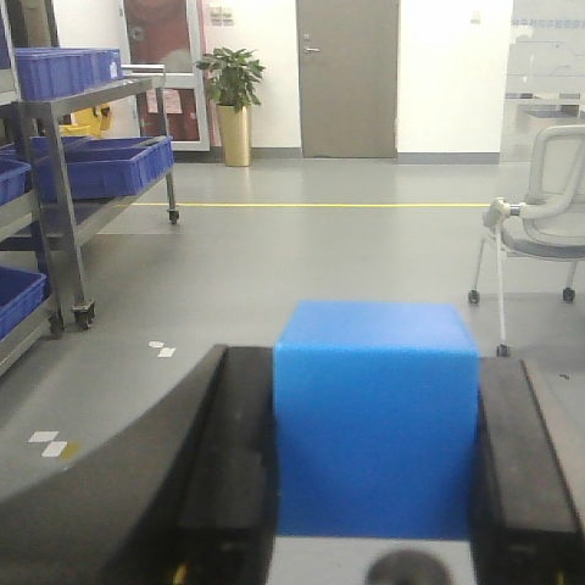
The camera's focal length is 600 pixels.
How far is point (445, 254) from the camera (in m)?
3.15
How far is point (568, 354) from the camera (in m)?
2.19
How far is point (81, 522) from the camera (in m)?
0.07
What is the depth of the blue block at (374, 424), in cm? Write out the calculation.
Actual size ≈ 3.8 cm
Opposite edges: (372, 537), (378, 303)
Size in pixels = sqrt((378 - 372)^2 + (537 - 303)^2) = 234 px
Depth = focal length * actual size / size in pixels = 600 * 3.8 / 234 = 9.7 cm
